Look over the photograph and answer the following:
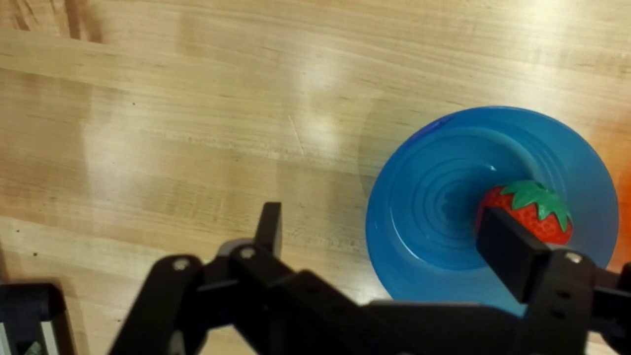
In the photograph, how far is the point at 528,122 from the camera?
0.194 m

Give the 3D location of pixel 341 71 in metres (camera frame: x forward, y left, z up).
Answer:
(0.217, -0.015, 0.064)

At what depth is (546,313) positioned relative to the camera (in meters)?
0.083

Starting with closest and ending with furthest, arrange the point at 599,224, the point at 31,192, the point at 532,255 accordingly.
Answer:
the point at 532,255, the point at 599,224, the point at 31,192

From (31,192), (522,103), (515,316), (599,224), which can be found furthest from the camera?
(31,192)

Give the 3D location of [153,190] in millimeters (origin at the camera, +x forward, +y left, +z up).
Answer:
(244, 110, -8)

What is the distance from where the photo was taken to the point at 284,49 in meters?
0.218

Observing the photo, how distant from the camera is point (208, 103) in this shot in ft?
0.751

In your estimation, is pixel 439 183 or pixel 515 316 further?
pixel 439 183

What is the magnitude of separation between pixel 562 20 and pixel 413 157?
0.358 ft

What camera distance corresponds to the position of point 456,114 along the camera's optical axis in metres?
0.203

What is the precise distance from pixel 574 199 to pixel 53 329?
0.343m

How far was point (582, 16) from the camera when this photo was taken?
0.199m

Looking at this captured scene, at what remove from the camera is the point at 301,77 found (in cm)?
22.0

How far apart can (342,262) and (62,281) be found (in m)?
0.206

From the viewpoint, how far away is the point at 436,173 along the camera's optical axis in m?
0.221

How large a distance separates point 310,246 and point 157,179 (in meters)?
0.112

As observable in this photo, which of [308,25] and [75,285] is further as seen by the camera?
[75,285]

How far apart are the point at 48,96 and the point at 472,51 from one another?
0.885 feet

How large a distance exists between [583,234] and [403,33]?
14.6 centimetres

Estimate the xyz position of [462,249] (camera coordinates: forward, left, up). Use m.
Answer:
(0.229, -0.093, -0.045)

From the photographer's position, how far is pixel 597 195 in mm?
183
